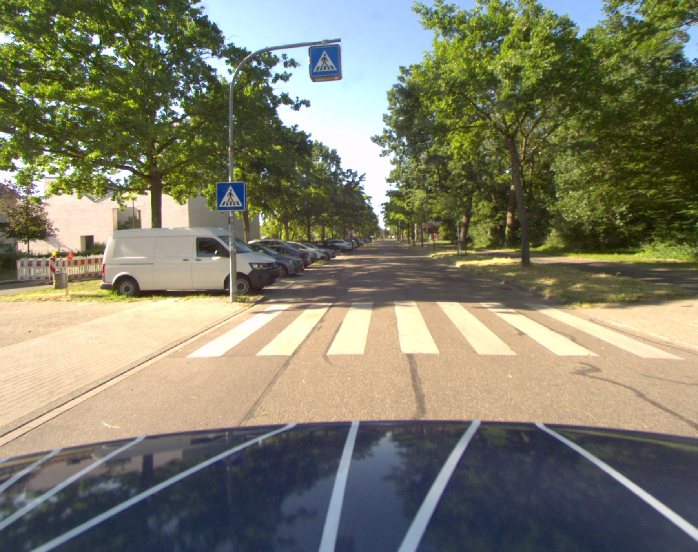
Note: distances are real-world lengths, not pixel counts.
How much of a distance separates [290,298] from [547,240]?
83.2 ft

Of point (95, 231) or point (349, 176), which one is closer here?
point (95, 231)

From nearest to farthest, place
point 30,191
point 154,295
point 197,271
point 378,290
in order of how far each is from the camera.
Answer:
point 197,271 → point 378,290 → point 154,295 → point 30,191

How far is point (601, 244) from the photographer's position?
74.3 feet

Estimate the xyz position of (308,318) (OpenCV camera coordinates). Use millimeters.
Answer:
(-882, 907, 7972)

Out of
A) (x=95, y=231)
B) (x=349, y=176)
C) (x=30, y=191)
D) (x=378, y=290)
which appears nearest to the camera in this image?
(x=378, y=290)

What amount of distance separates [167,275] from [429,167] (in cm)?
2404

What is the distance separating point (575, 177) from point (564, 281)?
1377cm

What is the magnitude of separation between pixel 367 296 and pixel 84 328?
668cm

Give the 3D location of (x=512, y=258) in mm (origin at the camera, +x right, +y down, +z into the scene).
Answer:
(10200, -1142, 22021)

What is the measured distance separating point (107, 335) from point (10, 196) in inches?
1242

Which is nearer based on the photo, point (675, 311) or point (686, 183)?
point (675, 311)

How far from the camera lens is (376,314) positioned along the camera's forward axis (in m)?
7.93

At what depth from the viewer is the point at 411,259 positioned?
27072 millimetres

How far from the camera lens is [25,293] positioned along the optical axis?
45.2ft

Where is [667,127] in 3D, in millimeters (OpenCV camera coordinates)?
(12585, -5874, 13346)

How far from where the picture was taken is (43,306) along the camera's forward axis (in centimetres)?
1048

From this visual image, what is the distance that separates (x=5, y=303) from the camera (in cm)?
1092

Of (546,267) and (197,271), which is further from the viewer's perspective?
(546,267)

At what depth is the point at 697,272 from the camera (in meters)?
12.0

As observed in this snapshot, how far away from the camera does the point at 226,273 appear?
10362 mm

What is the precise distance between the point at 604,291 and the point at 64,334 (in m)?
12.4

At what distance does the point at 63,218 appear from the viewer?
151ft
